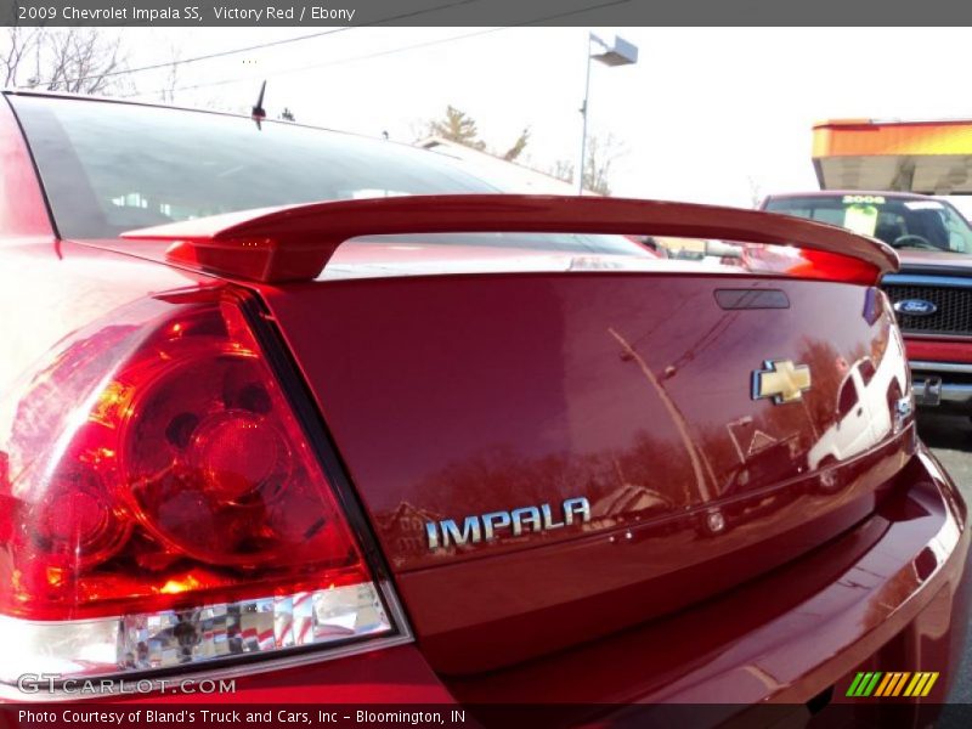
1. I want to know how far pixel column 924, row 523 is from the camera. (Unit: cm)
198.3 cm
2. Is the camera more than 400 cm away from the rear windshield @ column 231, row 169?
no
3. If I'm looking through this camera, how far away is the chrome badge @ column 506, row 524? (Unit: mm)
1463 mm
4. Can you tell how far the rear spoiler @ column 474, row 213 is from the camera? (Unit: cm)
150.9 cm
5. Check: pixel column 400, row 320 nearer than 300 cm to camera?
yes
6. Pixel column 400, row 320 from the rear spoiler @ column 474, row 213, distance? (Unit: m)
0.164 m
